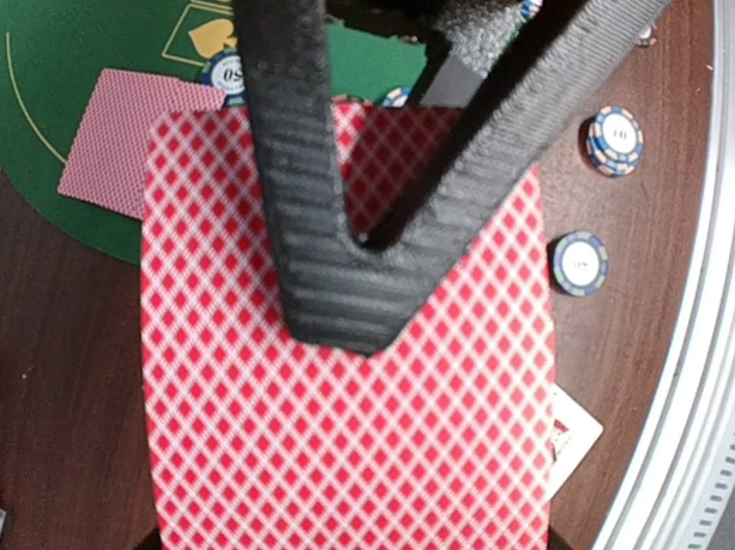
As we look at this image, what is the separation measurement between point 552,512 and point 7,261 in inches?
15.90

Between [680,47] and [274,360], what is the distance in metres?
0.417

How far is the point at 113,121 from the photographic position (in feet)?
0.848

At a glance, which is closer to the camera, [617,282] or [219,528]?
[219,528]

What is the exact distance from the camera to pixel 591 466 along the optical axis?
28.2 cm

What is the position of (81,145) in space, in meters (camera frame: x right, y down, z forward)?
(-0.182, -0.084, 0.258)

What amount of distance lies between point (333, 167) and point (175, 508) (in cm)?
5.5

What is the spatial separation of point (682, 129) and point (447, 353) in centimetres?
35.2

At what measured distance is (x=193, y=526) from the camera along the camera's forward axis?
62 mm

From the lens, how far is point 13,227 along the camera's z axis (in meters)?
0.254

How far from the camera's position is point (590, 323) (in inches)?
11.25

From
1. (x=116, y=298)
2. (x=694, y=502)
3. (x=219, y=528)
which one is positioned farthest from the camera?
(x=694, y=502)

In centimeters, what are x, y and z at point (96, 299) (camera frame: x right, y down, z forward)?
(-16.6, 1.5, 25.8)

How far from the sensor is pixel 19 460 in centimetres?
24.7

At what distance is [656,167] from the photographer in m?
0.296

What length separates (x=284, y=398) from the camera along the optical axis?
0.211 ft

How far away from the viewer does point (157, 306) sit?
64 mm

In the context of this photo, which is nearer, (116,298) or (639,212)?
(116,298)

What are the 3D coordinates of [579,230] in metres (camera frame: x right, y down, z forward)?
(0.138, -0.029, 0.287)

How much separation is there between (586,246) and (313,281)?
261 millimetres

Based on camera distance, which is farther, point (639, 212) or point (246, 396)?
point (639, 212)

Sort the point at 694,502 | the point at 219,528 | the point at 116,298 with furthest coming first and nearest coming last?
the point at 694,502, the point at 116,298, the point at 219,528

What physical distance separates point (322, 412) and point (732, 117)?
42.6 centimetres
